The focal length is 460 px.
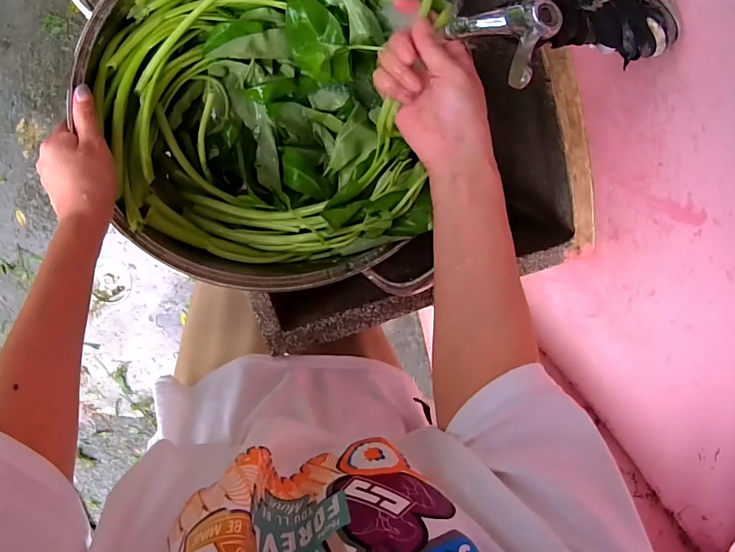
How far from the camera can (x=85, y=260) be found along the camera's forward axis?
0.29m

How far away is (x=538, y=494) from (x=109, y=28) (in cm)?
49.9

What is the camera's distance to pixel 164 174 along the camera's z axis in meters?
0.43

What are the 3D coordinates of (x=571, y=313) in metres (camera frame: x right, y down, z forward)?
(0.335, 0.049, 0.701)

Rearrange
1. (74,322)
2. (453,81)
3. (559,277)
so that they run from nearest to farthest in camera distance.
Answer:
(74,322) → (453,81) → (559,277)

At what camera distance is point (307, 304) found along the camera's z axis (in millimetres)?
573

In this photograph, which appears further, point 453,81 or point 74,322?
point 453,81

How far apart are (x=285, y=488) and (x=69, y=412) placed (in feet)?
0.52

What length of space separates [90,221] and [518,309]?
323mm

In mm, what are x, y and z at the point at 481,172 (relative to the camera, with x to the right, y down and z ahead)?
(86, -78, 331)

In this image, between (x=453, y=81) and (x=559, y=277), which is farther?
(x=559, y=277)

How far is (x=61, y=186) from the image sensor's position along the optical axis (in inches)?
11.87

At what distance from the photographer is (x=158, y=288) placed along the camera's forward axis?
127.1 centimetres

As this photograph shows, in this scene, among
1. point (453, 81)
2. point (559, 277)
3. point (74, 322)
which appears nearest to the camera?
point (74, 322)

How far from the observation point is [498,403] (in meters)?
0.30

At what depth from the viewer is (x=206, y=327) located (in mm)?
647

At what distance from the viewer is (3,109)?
3.234 feet

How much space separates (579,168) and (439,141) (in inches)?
11.52

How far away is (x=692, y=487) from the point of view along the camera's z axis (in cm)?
41.8

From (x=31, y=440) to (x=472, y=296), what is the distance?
0.31 metres

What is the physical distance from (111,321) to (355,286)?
3.415 ft

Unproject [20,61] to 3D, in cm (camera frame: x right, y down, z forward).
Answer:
(-92.4, -66.5, 92.7)
